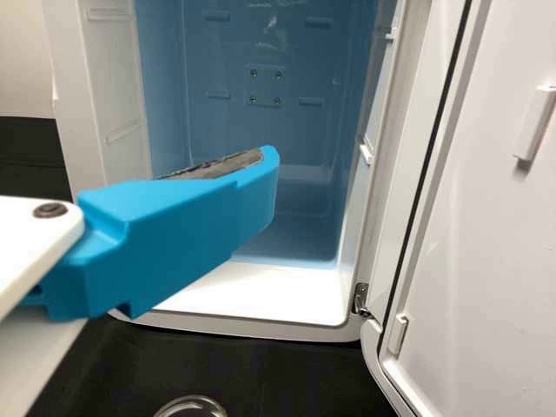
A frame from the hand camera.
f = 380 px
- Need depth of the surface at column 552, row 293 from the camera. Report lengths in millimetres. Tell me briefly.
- In camera coordinates, the surface at column 552, row 293 has a depth of 179 mm.
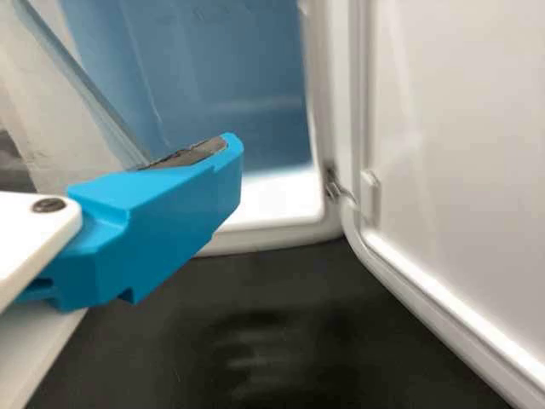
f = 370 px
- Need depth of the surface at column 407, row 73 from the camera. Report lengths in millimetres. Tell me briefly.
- In camera coordinates, the surface at column 407, row 73 has a depth of 188 mm.
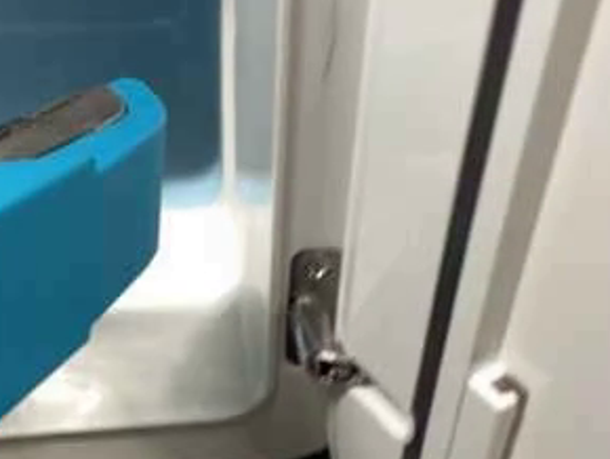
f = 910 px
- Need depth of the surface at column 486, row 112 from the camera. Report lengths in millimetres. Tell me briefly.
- In camera coordinates, the surface at column 486, row 112 has a depth of 135 mm.
